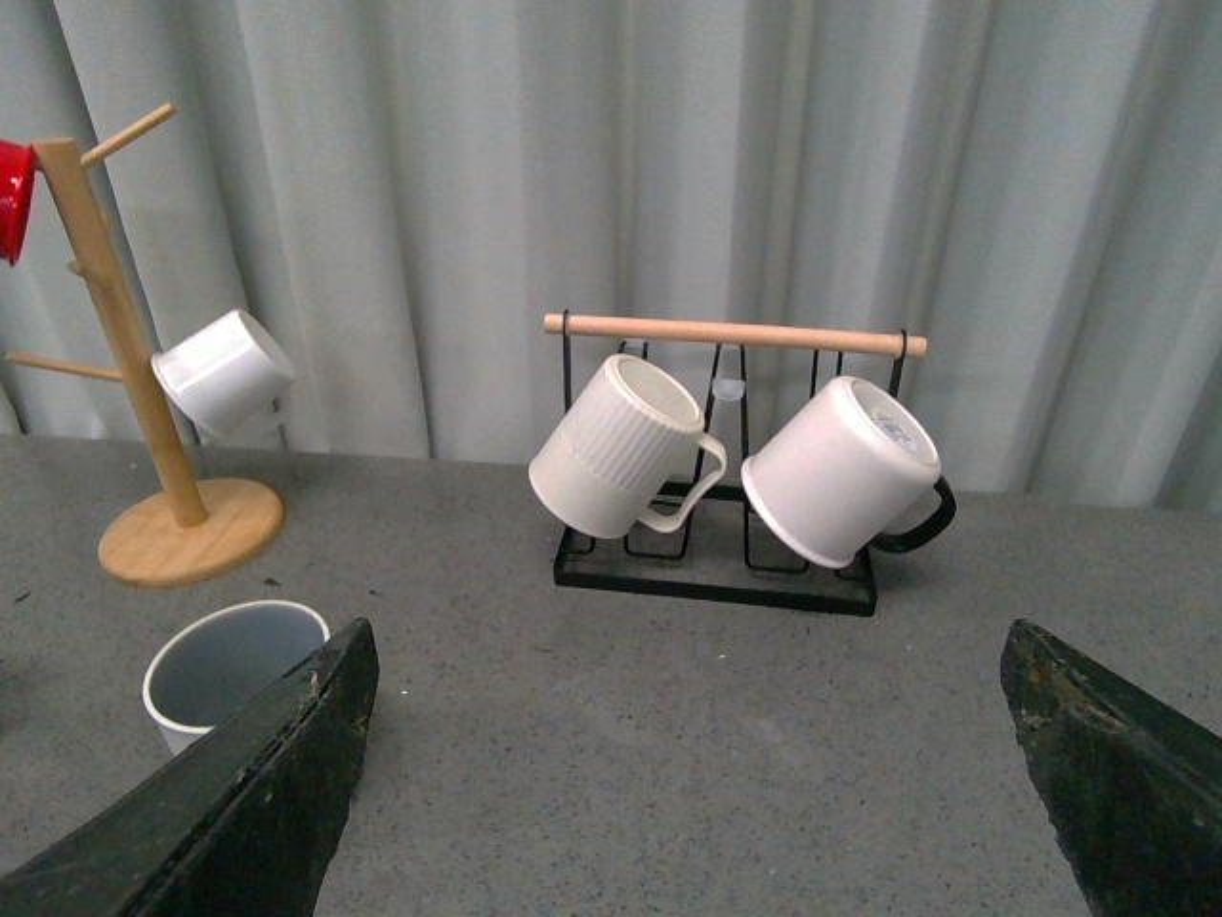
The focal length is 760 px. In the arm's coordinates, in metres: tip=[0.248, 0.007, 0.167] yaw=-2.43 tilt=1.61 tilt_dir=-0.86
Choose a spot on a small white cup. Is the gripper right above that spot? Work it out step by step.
Small white cup: at (631, 430)
Going straight down, the gripper lands: below the picture
Error right in the picture ≈ -0.001 m
Error up in the picture ≈ 0.337 m
Picture right, in the arm's axes = (cos(yaw), sin(yaw)) = (cos(-2.43), sin(-2.43)) = (-0.757, -0.653)
Picture up, in the arm's axes = (-sin(yaw), cos(yaw)) = (0.653, -0.757)
Move = error right · picture right + error up · picture up = -0.001 · (-0.757, -0.653) + 0.337 · (0.653, -0.757) = (0.221, -0.254) m
Goal = tip + move = (0.248, 0.007) + (0.221, -0.254) = (0.469, -0.247) m
Distance to move = √(0.221² + (-0.254)²) = 0.337 m
Lined up (within 0.02 m)? 0.337 ≥ 0.02, so no
